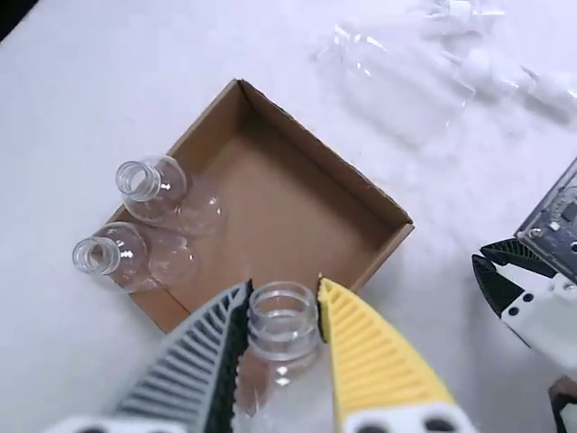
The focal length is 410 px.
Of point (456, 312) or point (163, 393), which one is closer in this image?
point (163, 393)

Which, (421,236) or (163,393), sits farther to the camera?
(421,236)

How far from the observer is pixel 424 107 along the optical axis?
1.063 ft

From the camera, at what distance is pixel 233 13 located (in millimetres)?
338

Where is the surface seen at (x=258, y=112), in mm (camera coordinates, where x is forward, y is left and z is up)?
(312, 24, 81)

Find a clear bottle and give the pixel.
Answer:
[281,333]

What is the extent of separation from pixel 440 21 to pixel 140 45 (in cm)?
24.6

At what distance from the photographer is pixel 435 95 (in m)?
0.33

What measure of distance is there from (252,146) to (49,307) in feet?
0.65

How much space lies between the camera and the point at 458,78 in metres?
0.33

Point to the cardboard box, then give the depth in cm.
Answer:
(297,193), 31.3 cm

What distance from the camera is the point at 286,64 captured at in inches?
13.01

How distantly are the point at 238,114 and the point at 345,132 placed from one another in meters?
0.09

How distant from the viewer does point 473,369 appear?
28.6 centimetres

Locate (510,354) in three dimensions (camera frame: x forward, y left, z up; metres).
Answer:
(0.285, -0.154, -0.096)

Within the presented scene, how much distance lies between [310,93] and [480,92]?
0.443 feet

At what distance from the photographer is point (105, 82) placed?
0.34m

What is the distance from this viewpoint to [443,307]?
29.9 centimetres
